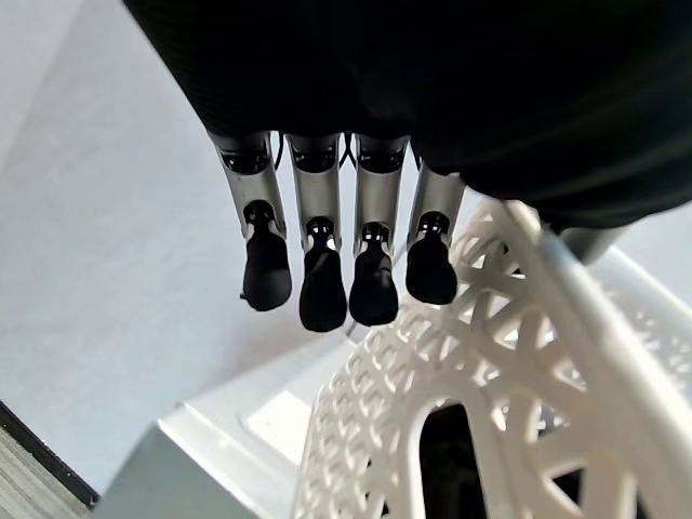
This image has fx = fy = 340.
Relative to point (461, 170), how far back does point (363, 211) sit, in centimeters? Just the number.
=> 4.7
What distance is point (335, 161) from the camera at, in centimeters? Just the number.
=> 11.0
what depth is point (566, 267) at
Give it in centimeters. Just the number.
=> 9.1
Which is nearer to the camera, would you say: point (514, 436) or point (617, 486)?
=> point (617, 486)
camera to point (560, 245) distance pls
Give it in centimeters. Just the number.
=> 9.7
